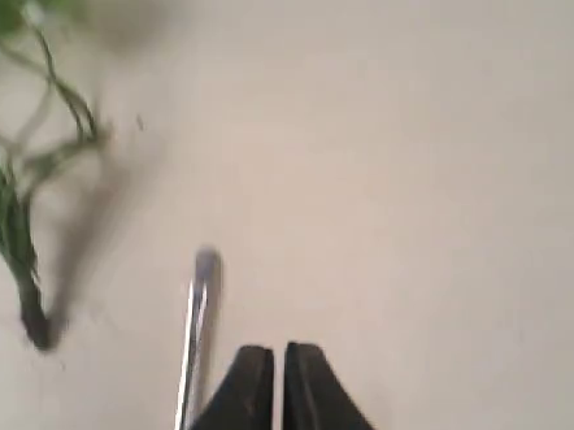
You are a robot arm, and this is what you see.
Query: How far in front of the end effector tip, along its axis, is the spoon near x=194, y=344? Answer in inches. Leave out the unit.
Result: 7.8
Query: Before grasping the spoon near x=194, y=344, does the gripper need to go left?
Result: Yes.
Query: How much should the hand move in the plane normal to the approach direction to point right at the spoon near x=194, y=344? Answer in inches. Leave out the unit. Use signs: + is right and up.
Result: [-1.8, -4.4]
